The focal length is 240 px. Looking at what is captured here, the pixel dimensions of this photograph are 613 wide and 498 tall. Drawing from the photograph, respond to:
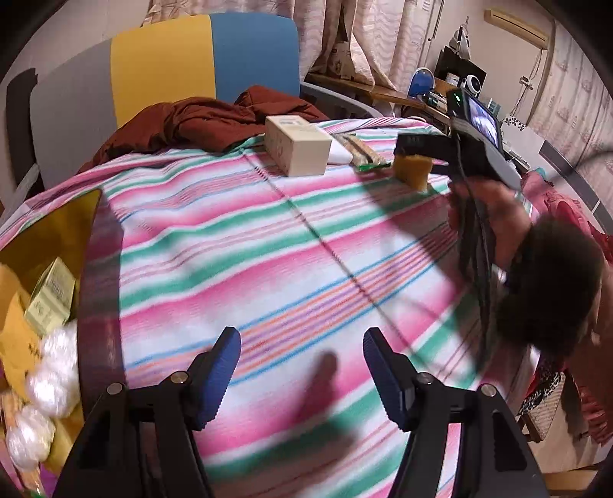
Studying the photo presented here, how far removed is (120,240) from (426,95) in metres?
2.01

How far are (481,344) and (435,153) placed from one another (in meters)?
0.19

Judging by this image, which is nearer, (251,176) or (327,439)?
(327,439)

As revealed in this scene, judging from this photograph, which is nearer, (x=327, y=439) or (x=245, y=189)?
(x=327, y=439)

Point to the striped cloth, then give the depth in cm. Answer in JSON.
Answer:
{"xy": [268, 245], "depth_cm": 19.2}

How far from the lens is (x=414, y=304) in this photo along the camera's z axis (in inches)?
6.87

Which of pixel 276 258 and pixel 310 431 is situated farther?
pixel 276 258

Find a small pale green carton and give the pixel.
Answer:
(52,295)

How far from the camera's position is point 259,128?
1.018 feet

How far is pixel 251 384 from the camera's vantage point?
12.7 centimetres

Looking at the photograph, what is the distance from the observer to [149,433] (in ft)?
0.31

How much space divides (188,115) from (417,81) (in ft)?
6.38

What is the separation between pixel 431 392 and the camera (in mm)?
64

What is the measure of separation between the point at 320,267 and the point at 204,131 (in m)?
0.25

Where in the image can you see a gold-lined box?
(58, 230)

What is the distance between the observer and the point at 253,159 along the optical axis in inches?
11.05

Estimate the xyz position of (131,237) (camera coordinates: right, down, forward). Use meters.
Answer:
(-0.161, -0.028, 0.179)

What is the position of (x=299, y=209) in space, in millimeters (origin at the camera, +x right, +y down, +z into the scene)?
(-2, -57, 226)

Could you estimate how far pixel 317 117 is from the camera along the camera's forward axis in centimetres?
40.1

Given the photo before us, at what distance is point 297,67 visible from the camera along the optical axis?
2.382 ft
